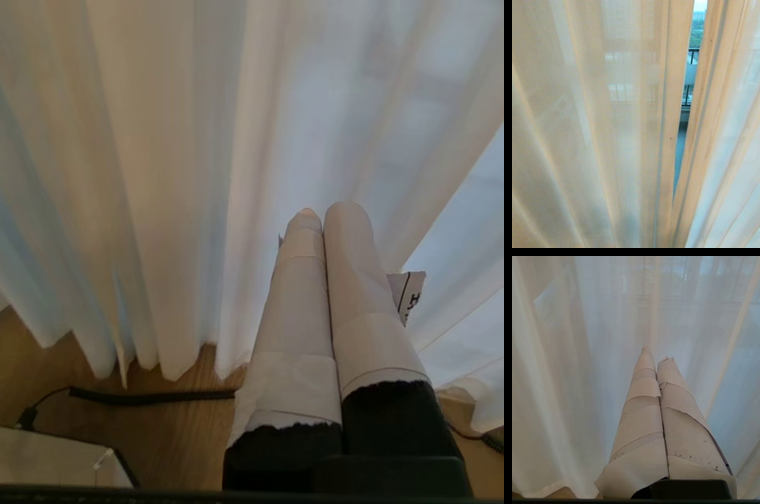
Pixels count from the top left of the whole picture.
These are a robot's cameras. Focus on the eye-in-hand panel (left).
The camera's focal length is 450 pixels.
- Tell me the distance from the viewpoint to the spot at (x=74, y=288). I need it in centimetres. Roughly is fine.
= 75
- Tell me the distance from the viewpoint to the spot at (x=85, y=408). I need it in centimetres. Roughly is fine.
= 104
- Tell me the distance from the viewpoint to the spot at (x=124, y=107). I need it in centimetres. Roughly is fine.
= 45
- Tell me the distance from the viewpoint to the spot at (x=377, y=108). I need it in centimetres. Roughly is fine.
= 46
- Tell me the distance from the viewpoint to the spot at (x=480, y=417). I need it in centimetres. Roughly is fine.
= 108
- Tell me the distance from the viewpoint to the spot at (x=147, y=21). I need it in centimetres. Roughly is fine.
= 39
